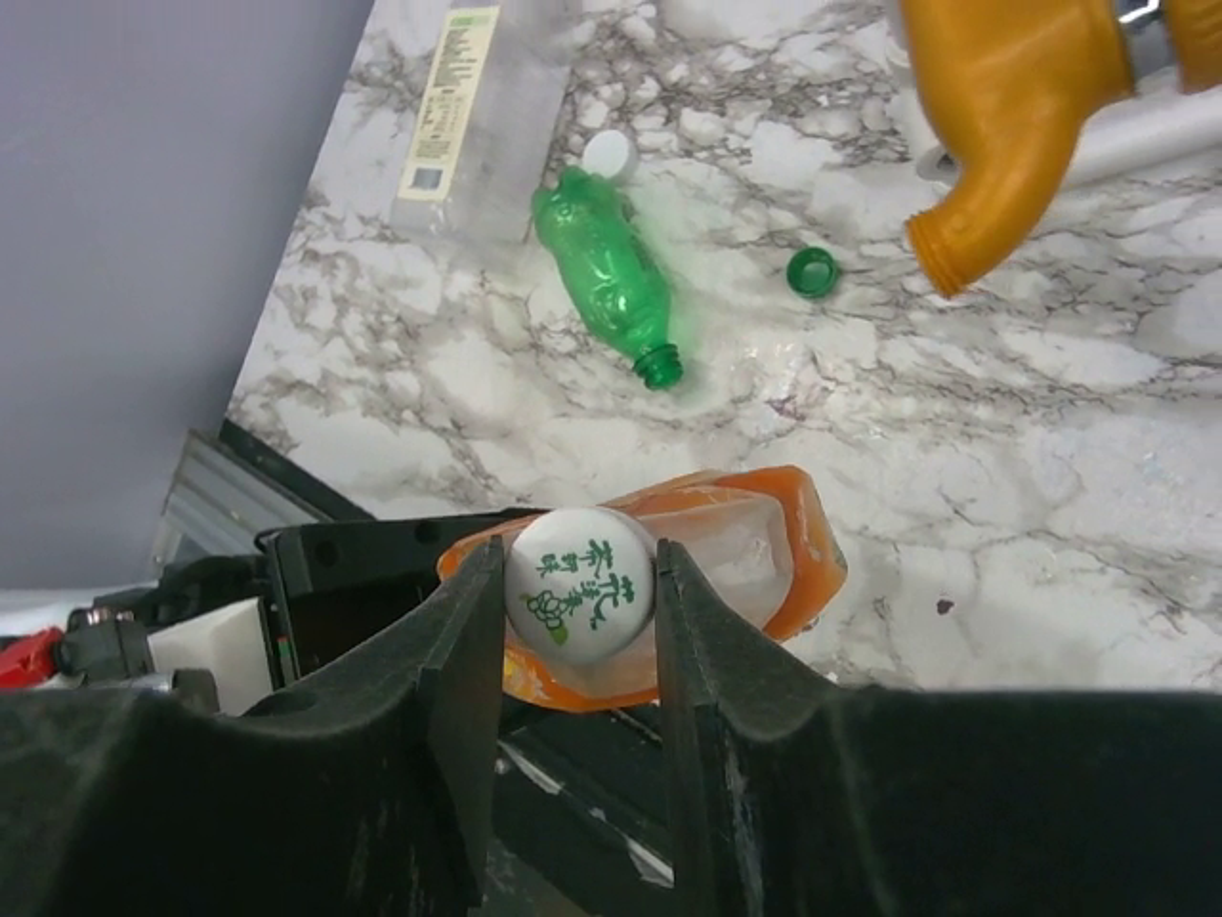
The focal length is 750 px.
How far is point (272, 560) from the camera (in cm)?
22.6
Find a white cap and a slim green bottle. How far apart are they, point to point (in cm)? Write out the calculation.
White cap: pixel (579, 564), depth ≈ 13.9 cm
Slim green bottle: pixel (617, 287), depth ≈ 47.2 cm
Offset across the image ≈ 13.0 cm
Depth offset = 47.2 - 13.9 = 33.3 cm
Total distance = √(offset across the image² + depth offset²) = √(13.0² + 33.3²) = 35.7 cm
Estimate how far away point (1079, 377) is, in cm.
39.3
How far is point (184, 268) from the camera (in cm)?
68.6
